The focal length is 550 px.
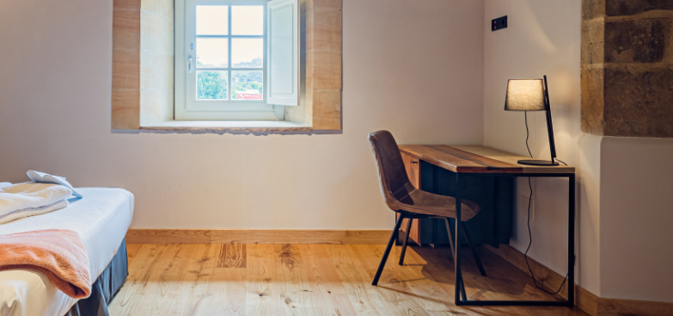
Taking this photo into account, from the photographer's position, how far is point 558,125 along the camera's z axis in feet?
11.0

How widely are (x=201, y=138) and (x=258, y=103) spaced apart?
93 cm

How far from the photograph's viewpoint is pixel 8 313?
5.15ft

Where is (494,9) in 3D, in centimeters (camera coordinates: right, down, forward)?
(107, -104, 403)

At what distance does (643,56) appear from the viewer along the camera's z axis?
9.65ft

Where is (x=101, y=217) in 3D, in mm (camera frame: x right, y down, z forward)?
(-1115, 285, 2509)

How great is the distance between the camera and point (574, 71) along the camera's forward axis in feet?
10.4

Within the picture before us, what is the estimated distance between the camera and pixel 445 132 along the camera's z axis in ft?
13.9

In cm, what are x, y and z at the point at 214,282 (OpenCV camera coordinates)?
(-71, 71, 318)

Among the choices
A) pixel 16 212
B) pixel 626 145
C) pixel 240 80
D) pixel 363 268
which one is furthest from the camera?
pixel 240 80

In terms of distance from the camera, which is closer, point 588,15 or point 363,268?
point 588,15

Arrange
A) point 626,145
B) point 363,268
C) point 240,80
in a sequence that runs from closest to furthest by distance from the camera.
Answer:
point 626,145 < point 363,268 < point 240,80

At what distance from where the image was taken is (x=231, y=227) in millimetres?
4021

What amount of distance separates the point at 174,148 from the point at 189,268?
926 mm

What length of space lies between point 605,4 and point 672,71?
451mm

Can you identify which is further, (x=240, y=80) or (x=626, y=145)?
(x=240, y=80)

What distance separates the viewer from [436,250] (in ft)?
13.4

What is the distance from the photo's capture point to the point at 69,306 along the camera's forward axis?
200cm

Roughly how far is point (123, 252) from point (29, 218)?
76cm

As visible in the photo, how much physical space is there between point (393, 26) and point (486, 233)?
5.09ft

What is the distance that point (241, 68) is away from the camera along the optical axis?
468 cm

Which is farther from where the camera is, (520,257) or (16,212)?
(520,257)

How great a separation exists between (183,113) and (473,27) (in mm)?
2412
